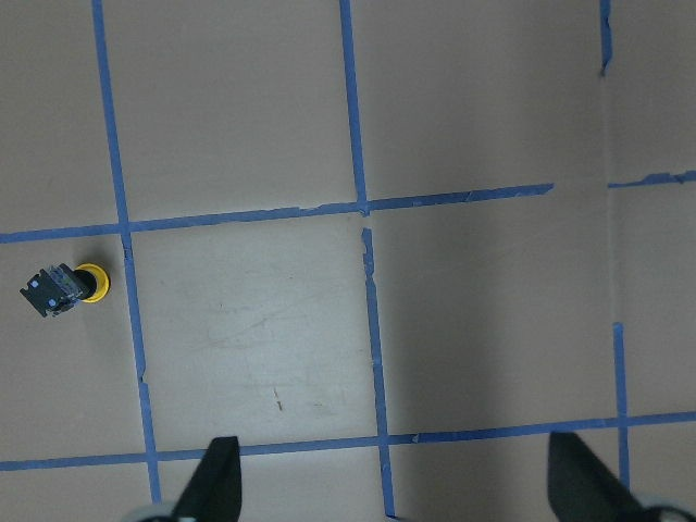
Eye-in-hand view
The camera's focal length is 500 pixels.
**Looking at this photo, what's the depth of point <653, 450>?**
20.1 inches.

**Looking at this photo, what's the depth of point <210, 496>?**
4.6 inches.

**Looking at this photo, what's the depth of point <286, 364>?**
20.2 inches.

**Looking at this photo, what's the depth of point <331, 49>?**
19.1 inches.

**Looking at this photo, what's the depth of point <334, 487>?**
20.5 inches.

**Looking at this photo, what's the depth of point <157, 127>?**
19.5 inches.

